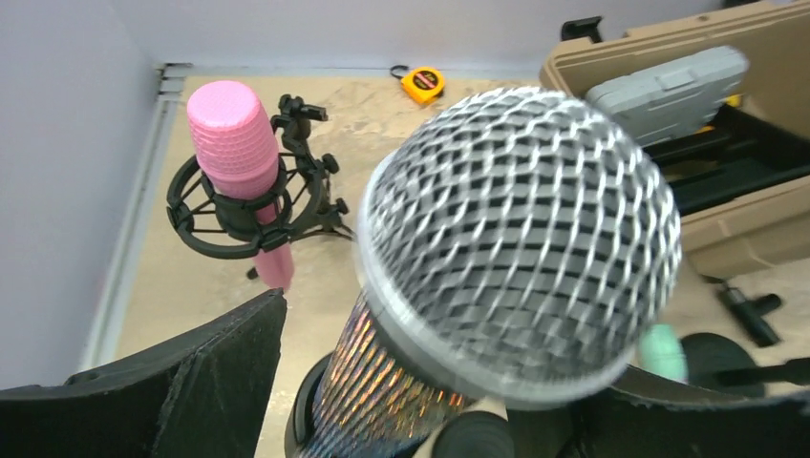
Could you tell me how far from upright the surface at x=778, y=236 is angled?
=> Around 2 degrees.
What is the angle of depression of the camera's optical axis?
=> Around 66 degrees.
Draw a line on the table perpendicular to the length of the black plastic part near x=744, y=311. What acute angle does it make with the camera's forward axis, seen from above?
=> Around 64 degrees.
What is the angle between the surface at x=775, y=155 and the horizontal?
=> Around 74 degrees.
